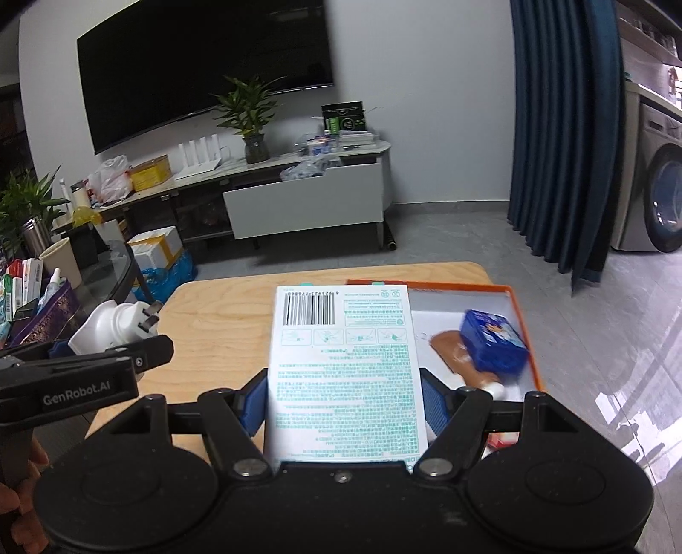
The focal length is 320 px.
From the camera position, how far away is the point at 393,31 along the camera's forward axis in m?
1.08

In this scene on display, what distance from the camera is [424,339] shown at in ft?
1.31

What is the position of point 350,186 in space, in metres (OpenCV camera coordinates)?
(0.022, -0.424, 1.142)

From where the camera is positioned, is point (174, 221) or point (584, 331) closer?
point (584, 331)

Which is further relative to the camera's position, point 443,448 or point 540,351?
point 540,351

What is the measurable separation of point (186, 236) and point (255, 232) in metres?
0.40

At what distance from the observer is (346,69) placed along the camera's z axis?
121.5cm

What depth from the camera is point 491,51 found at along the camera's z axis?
1.10m

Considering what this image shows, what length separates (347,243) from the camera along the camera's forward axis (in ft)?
4.91

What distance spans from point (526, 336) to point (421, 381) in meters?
0.27

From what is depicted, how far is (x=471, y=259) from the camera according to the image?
1.30m

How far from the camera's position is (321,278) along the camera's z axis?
0.55 m

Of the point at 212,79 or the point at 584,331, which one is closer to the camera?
the point at 584,331

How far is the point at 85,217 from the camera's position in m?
1.07

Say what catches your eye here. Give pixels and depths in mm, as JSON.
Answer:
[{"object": "blue pack", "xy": [494, 345], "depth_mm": 297}, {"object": "white-and-green box", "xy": [343, 375], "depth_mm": 113}]

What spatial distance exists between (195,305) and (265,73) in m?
1.21

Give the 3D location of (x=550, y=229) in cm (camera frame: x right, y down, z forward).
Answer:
(91.1, -30.4, 115.9)

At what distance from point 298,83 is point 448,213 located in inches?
42.27
